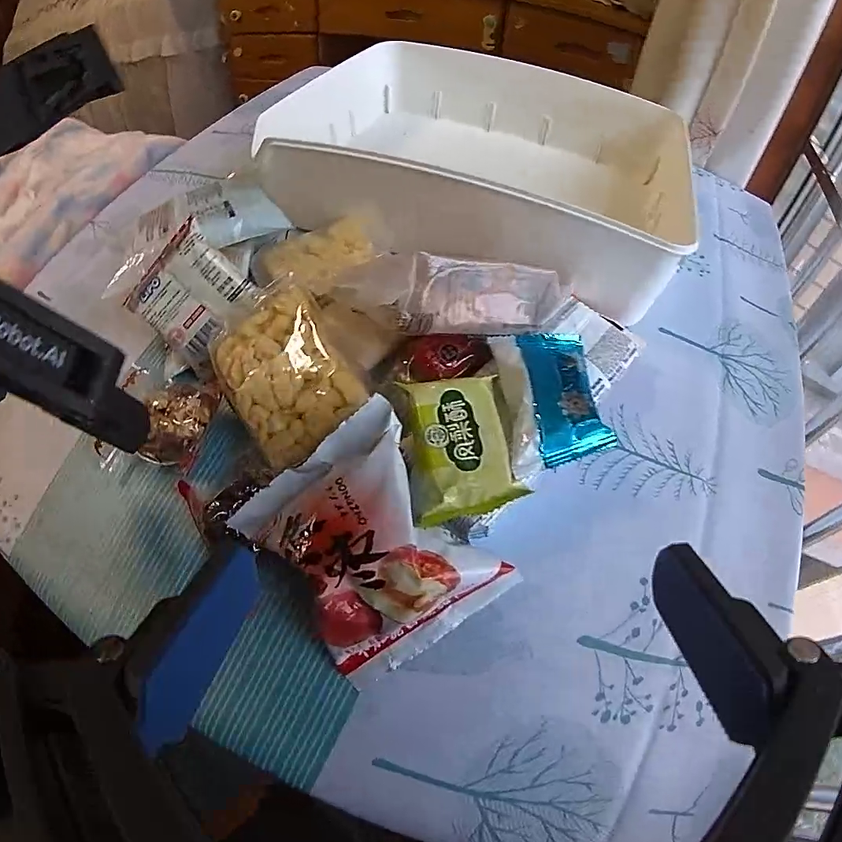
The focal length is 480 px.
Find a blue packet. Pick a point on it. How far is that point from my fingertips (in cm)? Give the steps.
Where the fingertips would meet: pixel (459, 540), depth ~ 12.9 cm
Blue packet: pixel (563, 400), depth ~ 22.0 cm
Forward = object depth - fingertip depth = 22.0 - 12.9 = 9.1 cm
Right of the fingertips ~ 4.9 cm
Down from the fingertips ~ -4.0 cm
Total distance = sqrt(forward**2 + right**2 + down**2) = sqrt(9.1**2 + 4.9**2 + (-4.0)**2) = 11.1 cm
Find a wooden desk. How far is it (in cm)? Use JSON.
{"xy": [421, 21], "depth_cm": 84.8}
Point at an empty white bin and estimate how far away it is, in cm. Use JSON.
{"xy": [491, 155], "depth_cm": 44.1}
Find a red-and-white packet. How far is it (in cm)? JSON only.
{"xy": [365, 550], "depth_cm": 18.6}
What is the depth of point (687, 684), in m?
0.220
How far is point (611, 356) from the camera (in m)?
0.277
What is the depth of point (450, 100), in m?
0.433
